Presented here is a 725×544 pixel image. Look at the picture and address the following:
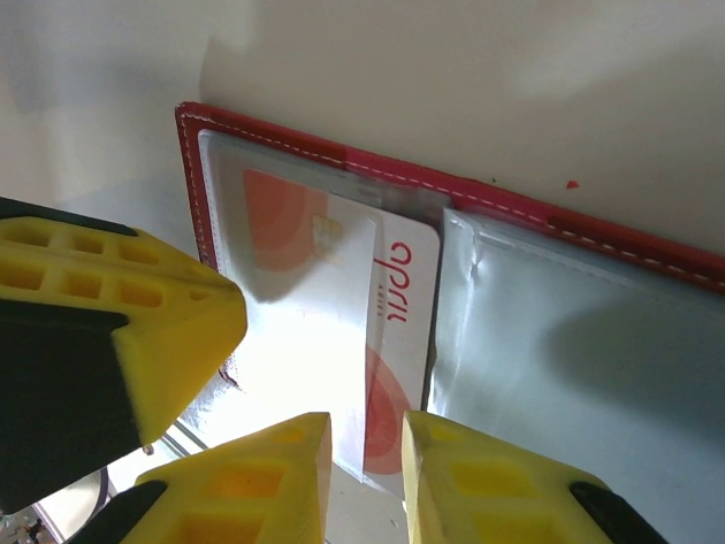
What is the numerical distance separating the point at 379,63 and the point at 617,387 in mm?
71

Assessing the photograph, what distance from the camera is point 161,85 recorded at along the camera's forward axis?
0.128 m

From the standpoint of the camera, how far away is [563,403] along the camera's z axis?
8.5cm

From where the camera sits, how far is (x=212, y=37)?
0.350 ft

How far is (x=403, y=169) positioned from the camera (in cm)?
8.7

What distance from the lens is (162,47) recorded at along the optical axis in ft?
0.395

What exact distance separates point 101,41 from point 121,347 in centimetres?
10.4

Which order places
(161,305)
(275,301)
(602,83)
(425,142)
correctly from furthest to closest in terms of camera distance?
(275,301) > (161,305) > (425,142) > (602,83)

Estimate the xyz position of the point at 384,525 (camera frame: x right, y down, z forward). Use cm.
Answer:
(0.8, 8.9, 15.8)

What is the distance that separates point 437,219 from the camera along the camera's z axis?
8.6cm

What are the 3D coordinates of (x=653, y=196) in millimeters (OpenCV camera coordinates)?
(41, -11, 64)

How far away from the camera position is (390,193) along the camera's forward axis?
0.090 metres

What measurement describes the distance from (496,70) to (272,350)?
0.358 ft

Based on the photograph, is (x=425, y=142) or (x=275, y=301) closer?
(x=425, y=142)

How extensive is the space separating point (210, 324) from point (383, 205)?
5.4cm

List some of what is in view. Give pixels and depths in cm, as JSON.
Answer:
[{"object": "empty-looking sleeve", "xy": [571, 388], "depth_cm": 8.3}]

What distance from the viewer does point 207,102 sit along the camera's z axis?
118mm

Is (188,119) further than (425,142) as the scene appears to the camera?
Yes
